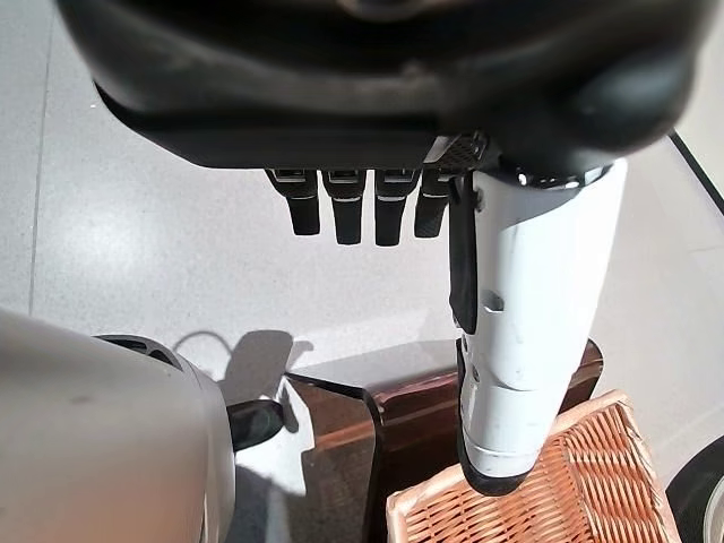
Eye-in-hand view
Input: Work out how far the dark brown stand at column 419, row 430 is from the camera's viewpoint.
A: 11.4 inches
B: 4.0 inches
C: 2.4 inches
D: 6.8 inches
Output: A: 11.4 inches
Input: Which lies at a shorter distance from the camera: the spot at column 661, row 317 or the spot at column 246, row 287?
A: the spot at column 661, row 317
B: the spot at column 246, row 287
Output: B: the spot at column 246, row 287
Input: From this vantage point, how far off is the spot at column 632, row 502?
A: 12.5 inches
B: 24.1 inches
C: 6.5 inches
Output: A: 12.5 inches
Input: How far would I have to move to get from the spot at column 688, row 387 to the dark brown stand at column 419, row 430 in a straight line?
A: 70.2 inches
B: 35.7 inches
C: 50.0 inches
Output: B: 35.7 inches
